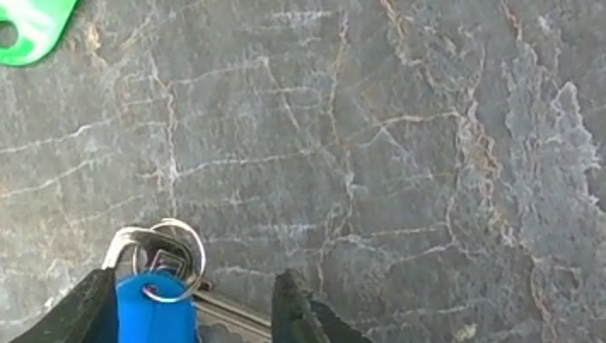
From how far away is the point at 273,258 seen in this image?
6.71 inches

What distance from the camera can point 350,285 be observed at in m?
0.173

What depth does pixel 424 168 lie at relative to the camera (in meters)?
0.171

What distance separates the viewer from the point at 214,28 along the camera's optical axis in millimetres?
164

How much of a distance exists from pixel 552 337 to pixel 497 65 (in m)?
0.064

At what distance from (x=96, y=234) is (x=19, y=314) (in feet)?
0.089

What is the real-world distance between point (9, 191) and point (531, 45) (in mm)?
121

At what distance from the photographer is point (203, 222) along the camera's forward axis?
16.8 centimetres

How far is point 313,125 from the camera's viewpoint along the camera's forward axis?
16.8 cm

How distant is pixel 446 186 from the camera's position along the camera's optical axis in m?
0.172

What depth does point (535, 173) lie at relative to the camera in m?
0.174

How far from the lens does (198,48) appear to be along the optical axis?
16.4cm

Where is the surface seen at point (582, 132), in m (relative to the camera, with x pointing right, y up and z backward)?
(0.061, 0.008, -0.173)

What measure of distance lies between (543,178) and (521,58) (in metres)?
0.027

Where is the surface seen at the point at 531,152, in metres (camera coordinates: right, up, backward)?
(0.050, 0.004, -0.173)

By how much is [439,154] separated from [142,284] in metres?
0.073

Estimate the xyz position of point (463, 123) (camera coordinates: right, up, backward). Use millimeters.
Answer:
(35, 10, -171)
